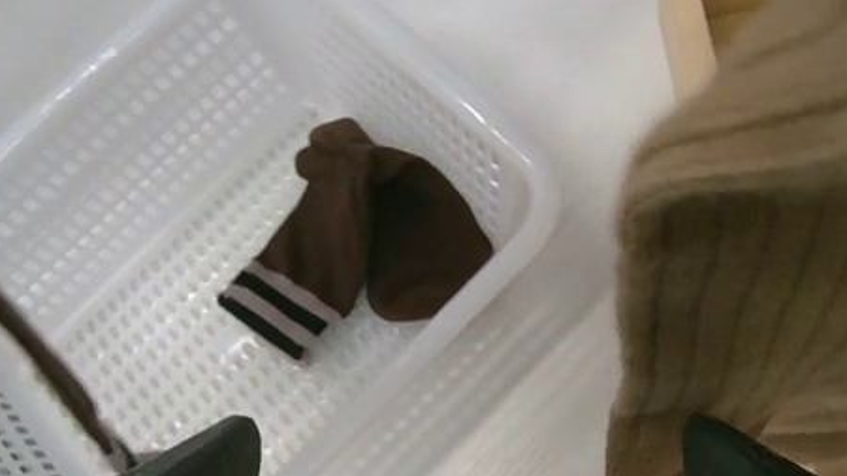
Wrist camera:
The gripper tips — how far from the white basket at [132, 140], in cm? A rough figure will do. I estimate 38 centimeters.
